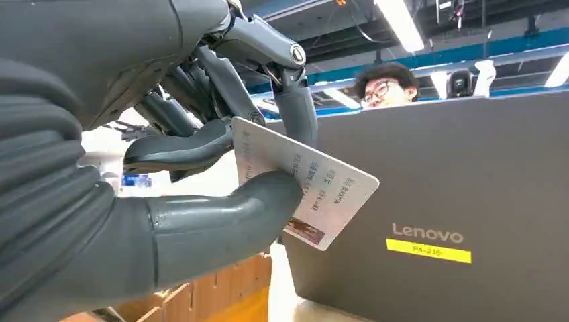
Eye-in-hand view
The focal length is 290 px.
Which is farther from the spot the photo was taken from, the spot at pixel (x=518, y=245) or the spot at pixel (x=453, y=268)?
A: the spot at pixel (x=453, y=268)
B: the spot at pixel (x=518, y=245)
A
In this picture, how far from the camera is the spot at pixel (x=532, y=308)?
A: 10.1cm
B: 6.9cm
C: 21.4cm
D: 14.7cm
C
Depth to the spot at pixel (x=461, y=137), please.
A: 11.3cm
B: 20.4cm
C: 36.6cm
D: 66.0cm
B
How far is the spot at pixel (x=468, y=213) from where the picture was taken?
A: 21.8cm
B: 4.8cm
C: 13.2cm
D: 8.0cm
A
